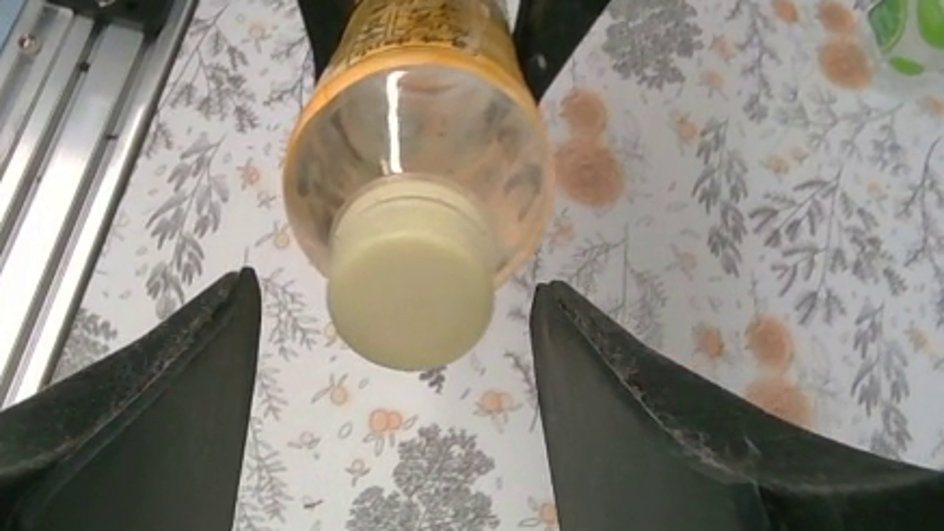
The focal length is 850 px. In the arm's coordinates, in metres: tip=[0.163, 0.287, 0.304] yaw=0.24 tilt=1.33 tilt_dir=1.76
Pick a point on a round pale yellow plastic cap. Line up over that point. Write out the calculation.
Round pale yellow plastic cap: at (411, 277)
Where the gripper would land: (393, 297)
Gap right in the picture ≈ 0.002 m
Gap up in the picture ≈ 0.001 m
Picture right, in the arm's axes = (cos(yaw), sin(yaw)) = (cos(0.24), sin(0.24)) = (0.971, 0.238)
Picture up, in the arm's axes = (-sin(yaw), cos(yaw)) = (-0.238, 0.971)
Move = gap right × picture right + gap up × picture up = 0.002 × (0.971, 0.238) + 0.001 × (-0.238, 0.971) = (0.002, 0.001) m
Goal = tip + move = (0.163, 0.287) + (0.002, 0.001) = (0.165, 0.288) m
Distance to move = √(0.002² + 0.001²) = 0.002 m
Already lined up (within 0.02 m)? 0.002 < 0.02, so yes
